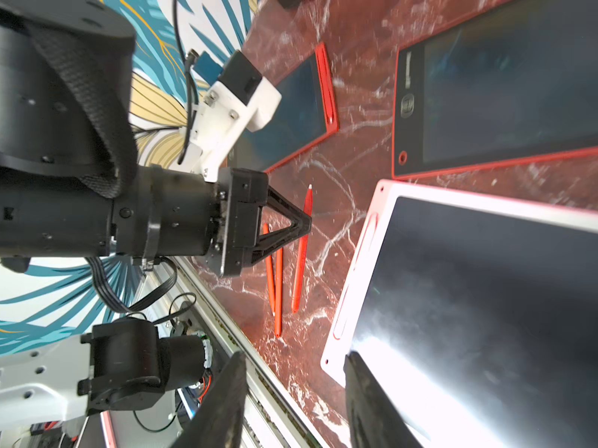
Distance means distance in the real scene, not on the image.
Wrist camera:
<question>Give me the direct distance from the spot at pixel column 535, row 172 to the spot at pixel column 560, row 229.</question>
<answer>4.2 cm</answer>
<question>Give me the direct distance from the spot at pixel column 432, row 106 to the spot at pixel column 526, row 375.</question>
<answer>21.0 cm</answer>
<question>Give me the direct distance from the spot at pixel column 90, row 374 to the spot at pixel column 125, row 289.</question>
<answer>37.6 cm</answer>
<question>Work out how far the spot at pixel column 125, row 289 is from the camera's viewpoint.</question>
<answer>57.1 cm</answer>
<question>Which is farther from the spot the photo was taken from, the spot at pixel column 535, row 172 or the spot at pixel column 432, row 106?</question>
<answer>the spot at pixel column 432, row 106</answer>
